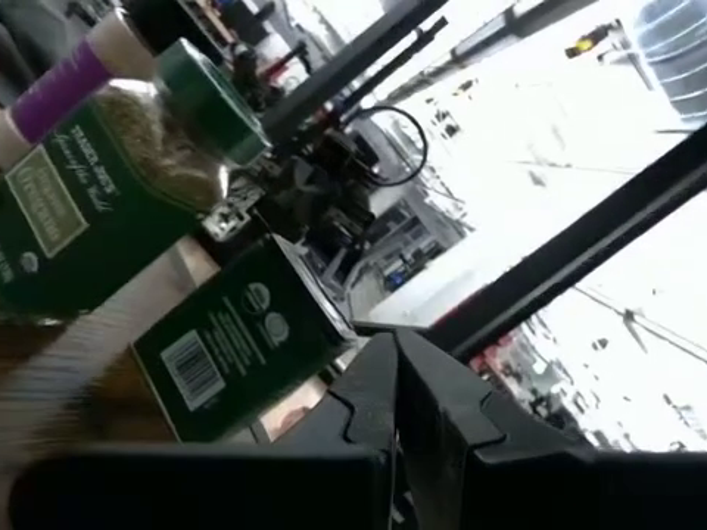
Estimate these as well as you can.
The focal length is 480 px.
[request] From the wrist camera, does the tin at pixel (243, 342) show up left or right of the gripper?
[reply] Left
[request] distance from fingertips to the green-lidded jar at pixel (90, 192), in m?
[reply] 0.105 m
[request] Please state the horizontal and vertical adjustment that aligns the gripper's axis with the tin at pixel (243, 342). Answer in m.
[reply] Left by 0.051 m, down by 0.039 m
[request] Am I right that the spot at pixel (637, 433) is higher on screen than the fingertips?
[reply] No
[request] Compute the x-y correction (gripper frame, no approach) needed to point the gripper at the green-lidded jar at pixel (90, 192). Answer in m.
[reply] Left by 0.089 m, up by 0.027 m
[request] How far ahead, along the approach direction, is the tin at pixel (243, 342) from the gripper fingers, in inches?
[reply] 3.0 in
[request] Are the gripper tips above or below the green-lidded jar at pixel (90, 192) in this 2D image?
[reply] Below
